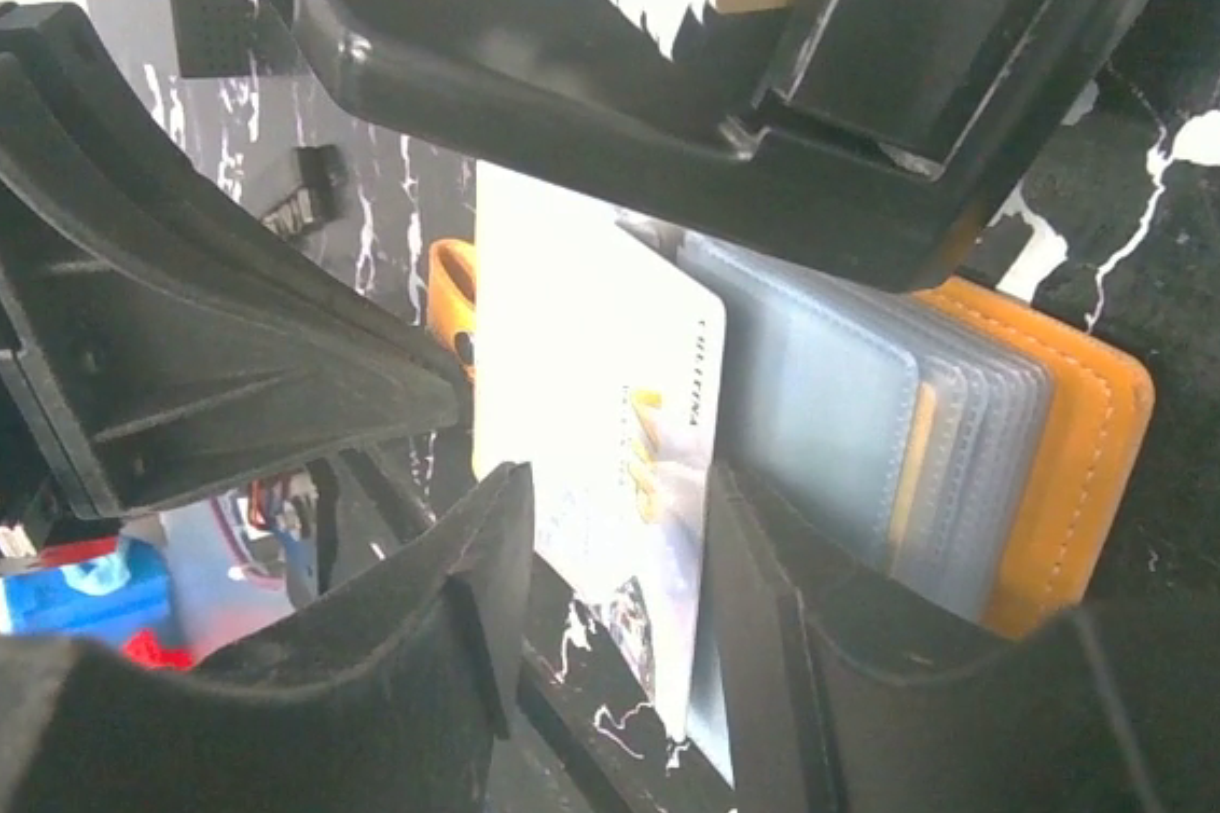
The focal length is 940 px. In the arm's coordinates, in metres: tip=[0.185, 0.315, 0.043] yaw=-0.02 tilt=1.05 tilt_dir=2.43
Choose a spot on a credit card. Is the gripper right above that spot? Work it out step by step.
Credit card: pixel (602, 376)
Where the gripper would land: (677, 463)
Offset right in the picture ~ -0.026 m
Offset up in the picture ~ 0.008 m
Picture right, in the arm's axes = (cos(yaw), sin(yaw)) = (cos(-0.02), sin(-0.02)) = (1.000, -0.020)
Picture up, in the arm's axes = (-sin(yaw), cos(yaw)) = (0.020, 1.000)
Move = offset right * picture right + offset up * picture up = -0.026 * (1.000, -0.020) + 0.008 * (0.020, 1.000) = (-0.026, 0.009) m
Target = tip + move = (0.185, 0.315) + (-0.026, 0.009) = (0.159, 0.324) m
Distance to move = sqrt((-0.026)**2 + 0.009**2) = 0.028 m
Lined up (within 0.02 m)? 0.028 >= 0.02, so no
